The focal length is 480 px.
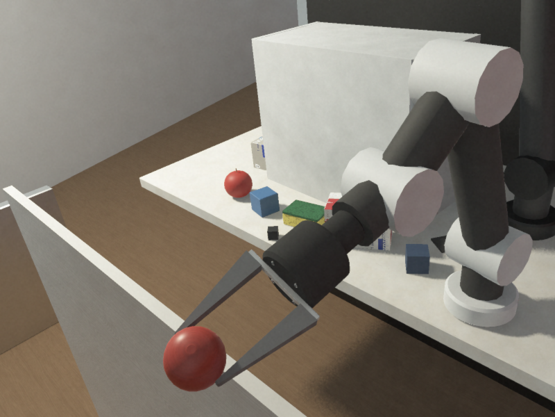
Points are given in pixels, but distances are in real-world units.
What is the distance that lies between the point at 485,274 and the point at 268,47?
645mm

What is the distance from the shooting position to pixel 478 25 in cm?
121.6

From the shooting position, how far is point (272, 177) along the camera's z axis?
1222 mm

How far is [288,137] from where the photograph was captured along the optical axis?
1.108 meters

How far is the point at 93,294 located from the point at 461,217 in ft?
2.121

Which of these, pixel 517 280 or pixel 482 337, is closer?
pixel 482 337

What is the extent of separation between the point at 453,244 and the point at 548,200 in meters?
0.300

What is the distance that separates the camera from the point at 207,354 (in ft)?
1.444

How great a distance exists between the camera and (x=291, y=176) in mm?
1162

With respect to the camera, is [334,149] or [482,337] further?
[334,149]

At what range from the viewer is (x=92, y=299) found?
2.965 ft

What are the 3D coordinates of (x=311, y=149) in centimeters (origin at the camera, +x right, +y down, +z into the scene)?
(7.6, -12.9, 106.6)

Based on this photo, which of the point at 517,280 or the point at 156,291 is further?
the point at 156,291

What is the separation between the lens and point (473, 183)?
0.602 meters

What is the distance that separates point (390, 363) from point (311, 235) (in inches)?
56.21

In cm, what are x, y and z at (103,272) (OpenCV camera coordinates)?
(-28.0, 10.2, 77.5)

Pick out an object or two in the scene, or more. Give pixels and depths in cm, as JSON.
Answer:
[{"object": "cube", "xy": [272, 233], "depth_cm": 98.2}, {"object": "block", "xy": [417, 258], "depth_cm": 83.9}, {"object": "sponge", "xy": [302, 213], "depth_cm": 100.8}]

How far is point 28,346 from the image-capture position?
6.630ft
